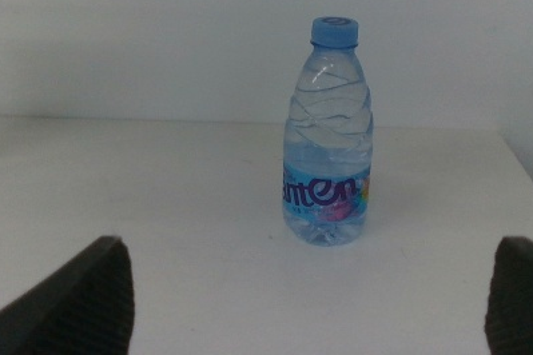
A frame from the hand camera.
Is the bottle seen at (329,123) on the left or right of the gripper as seen in the photo? -> right
How much reach is still needed along the approach axis to get level with the bottle seen at (329,123)? Use cm. Leave out the unit. -> 29.9
